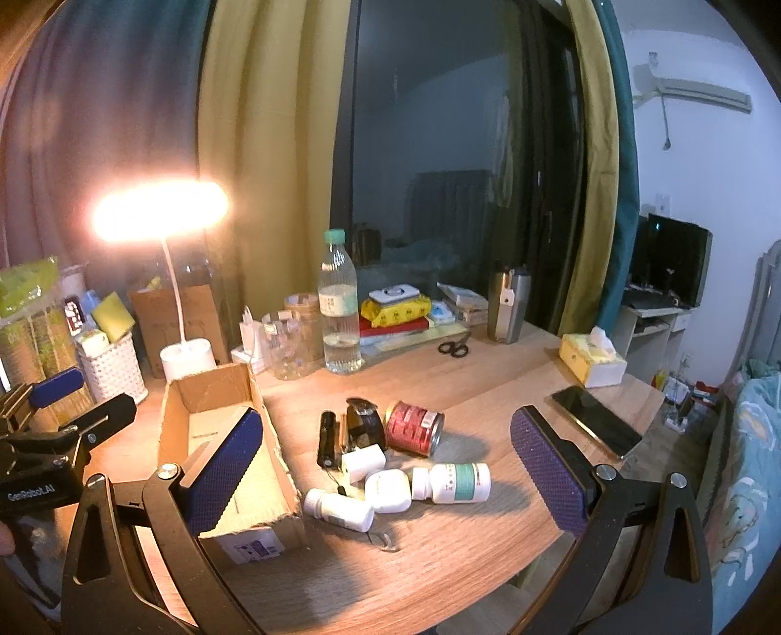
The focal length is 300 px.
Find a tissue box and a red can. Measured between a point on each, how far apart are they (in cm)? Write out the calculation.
Tissue box: at (591, 362), depth ≈ 41.3 cm
Red can: at (415, 428), depth ≈ 31.3 cm
Difference across the image ≈ 31.3 cm
Depth difference = 41.3 - 31.3 = 10.0 cm
Total distance = sqrt(difference across the image^2 + depth difference^2) = sqrt(31.3^2 + 10.0^2) = 32.9 cm
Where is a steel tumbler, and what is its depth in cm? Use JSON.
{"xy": [508, 313], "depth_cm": 55.1}
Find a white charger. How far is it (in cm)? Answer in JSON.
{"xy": [362, 462], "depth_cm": 28.2}
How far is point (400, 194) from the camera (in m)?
0.761
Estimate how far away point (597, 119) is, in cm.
74.7
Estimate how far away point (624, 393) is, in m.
0.393
